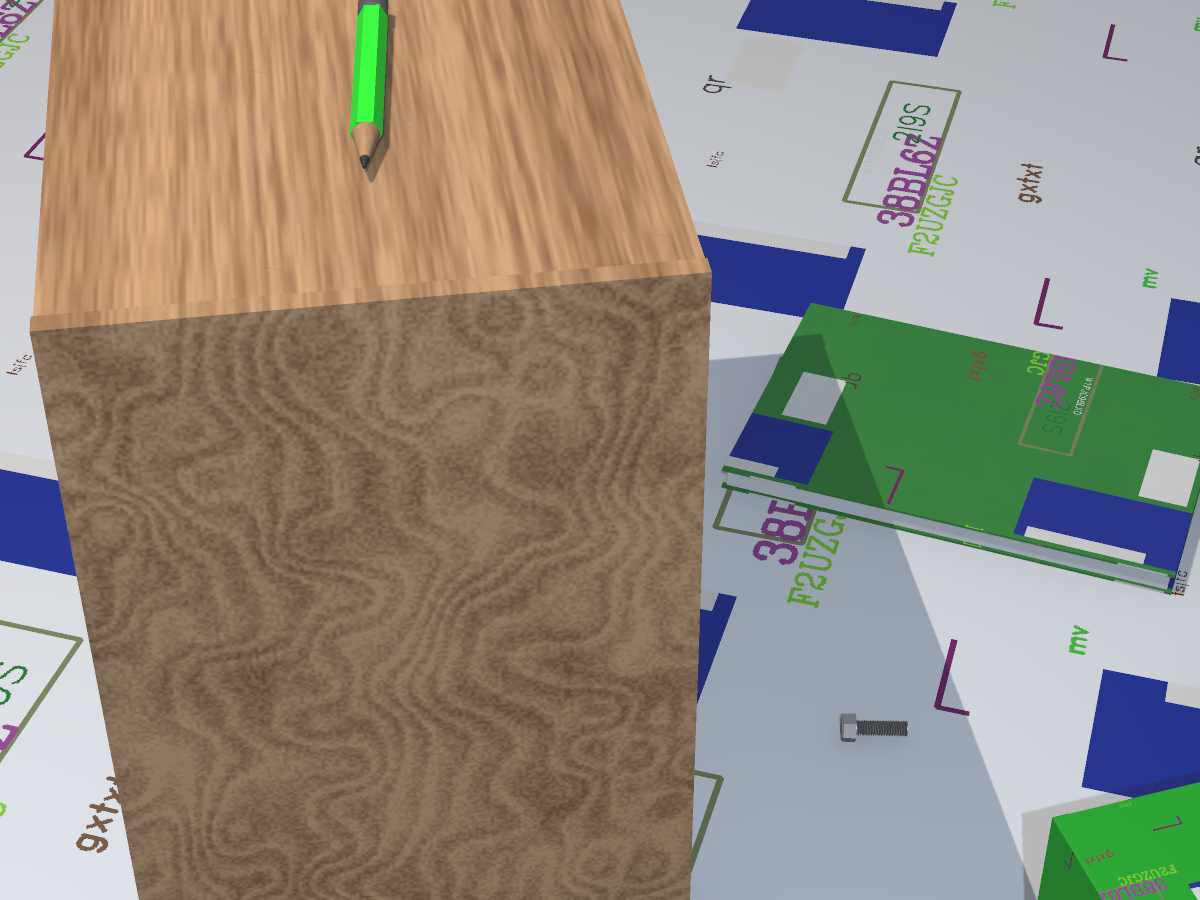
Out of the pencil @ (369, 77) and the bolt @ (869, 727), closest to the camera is the pencil.
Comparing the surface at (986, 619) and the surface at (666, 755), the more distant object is the surface at (986, 619).
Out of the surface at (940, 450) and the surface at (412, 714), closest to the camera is the surface at (412, 714).
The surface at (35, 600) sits 915 mm from the camera.
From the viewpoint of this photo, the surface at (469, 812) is 732 mm away.
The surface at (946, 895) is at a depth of 798 mm.
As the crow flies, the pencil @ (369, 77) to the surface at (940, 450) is 376 mm.
